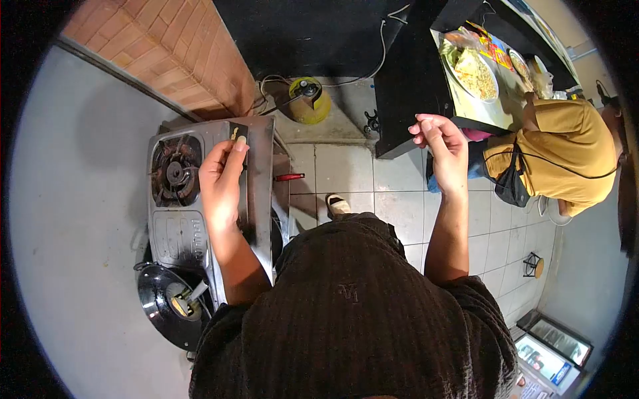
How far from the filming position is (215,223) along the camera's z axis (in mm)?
252

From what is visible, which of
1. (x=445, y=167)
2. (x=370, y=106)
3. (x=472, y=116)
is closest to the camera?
(x=445, y=167)

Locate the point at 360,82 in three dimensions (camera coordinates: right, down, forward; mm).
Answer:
(277, -891, 1271)

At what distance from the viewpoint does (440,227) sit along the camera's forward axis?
31.6cm

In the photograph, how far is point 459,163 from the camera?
0.239 meters

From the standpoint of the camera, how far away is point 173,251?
522mm

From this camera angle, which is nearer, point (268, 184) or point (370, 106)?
point (268, 184)

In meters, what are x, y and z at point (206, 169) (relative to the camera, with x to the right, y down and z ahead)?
(-0.158, -0.050, 0.243)

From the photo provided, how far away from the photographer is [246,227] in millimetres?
614

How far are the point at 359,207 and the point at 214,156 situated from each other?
4.149 ft

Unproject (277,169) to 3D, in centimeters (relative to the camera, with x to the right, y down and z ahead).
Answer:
(-28.5, -23.4, 128.0)

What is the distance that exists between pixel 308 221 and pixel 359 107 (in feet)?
2.924

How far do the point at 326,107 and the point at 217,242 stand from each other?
111.0 cm

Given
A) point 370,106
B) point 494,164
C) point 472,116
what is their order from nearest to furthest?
point 472,116 → point 494,164 → point 370,106

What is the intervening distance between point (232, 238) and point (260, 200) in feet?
1.294

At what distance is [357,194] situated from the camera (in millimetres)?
1444

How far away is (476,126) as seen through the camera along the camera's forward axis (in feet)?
1.850

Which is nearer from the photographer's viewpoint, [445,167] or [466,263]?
[445,167]

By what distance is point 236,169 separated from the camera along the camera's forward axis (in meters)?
0.241

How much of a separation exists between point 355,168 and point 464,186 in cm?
118.1

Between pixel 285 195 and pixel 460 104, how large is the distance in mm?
1077

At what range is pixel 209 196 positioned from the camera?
0.241 meters
